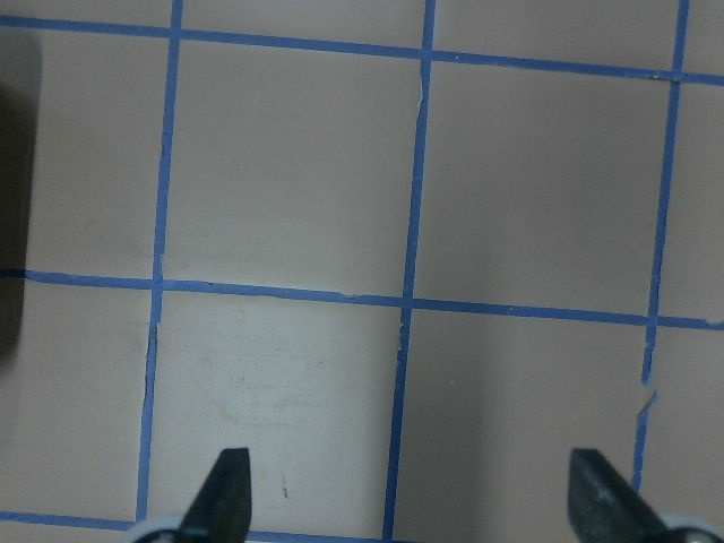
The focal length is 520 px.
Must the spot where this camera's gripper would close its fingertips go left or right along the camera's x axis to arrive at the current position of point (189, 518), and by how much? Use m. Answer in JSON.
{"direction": "left", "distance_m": 0.050}

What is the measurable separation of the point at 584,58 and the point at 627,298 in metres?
0.24

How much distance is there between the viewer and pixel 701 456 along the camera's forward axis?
0.52m

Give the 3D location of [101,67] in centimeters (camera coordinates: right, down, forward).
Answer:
(-25.0, -19.6, 49.7)

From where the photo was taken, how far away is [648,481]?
1.705 feet

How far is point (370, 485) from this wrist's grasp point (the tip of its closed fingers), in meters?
0.39

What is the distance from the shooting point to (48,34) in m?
0.49

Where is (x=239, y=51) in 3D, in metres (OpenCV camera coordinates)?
(-0.120, -0.212, 0.499)

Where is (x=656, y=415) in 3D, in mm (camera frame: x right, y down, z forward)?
(288, 141, 518)

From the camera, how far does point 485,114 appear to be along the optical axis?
1.659ft

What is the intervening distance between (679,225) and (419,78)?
29.2 centimetres

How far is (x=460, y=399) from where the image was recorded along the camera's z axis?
0.51 metres

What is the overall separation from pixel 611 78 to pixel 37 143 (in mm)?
554

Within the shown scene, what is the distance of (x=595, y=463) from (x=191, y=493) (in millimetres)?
472

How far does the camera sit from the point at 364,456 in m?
0.51

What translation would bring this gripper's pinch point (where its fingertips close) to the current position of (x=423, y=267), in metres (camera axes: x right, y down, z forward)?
(0.045, -0.063, 0.349)

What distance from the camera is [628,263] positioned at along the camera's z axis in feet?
1.68

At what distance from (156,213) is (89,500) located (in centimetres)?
28.7

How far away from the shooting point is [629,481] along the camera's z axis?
51.9 cm

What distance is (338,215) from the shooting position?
0.51 metres

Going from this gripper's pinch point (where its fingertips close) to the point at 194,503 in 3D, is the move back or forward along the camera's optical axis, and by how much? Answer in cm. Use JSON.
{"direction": "back", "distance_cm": 4.3}

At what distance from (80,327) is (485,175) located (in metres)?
0.42
